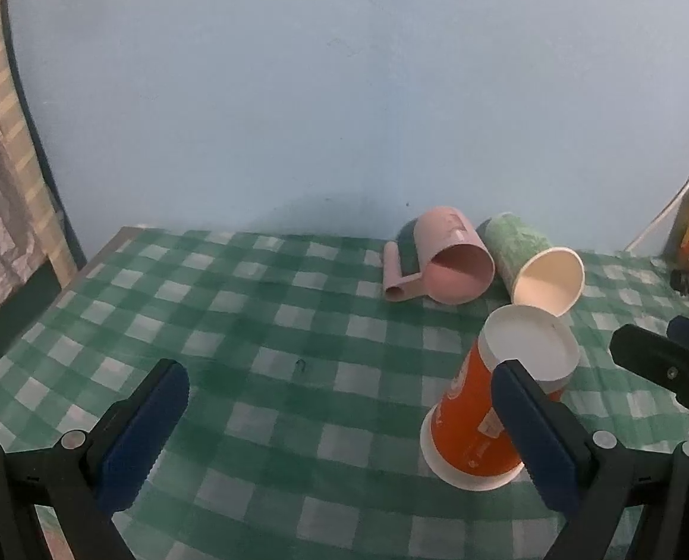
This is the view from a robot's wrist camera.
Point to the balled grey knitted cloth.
no balled grey knitted cloth in view
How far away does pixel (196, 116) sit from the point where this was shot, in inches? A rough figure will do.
approximately 15 inches
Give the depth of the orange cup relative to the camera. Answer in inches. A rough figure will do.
approximately 7 inches
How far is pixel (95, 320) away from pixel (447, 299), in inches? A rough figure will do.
approximately 14 inches
